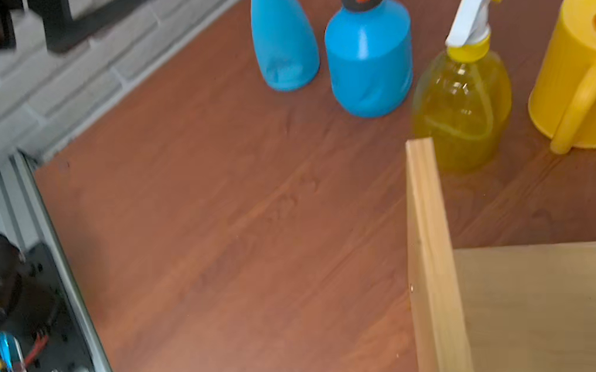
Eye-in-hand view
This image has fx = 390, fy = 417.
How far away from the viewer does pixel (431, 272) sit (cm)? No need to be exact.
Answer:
18
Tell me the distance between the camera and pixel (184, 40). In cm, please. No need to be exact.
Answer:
75
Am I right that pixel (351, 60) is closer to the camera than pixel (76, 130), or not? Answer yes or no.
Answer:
Yes
